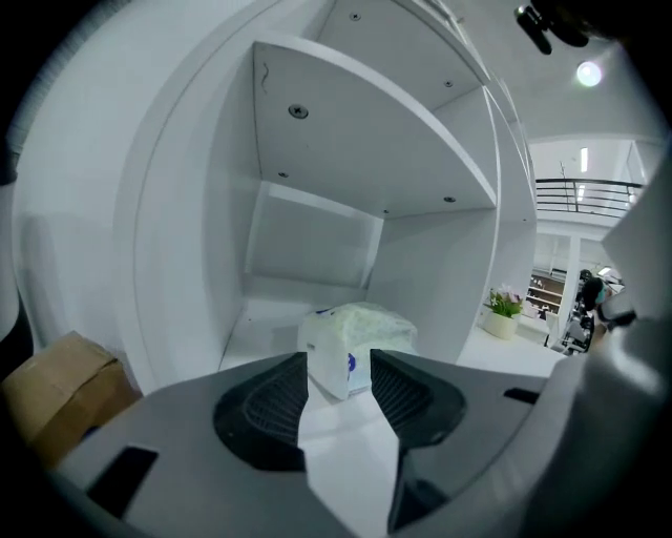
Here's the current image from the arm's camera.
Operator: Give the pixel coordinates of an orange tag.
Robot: not found
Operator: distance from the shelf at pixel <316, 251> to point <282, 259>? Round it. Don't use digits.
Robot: seven centimetres
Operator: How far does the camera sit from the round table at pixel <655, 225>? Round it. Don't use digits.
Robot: not in the image
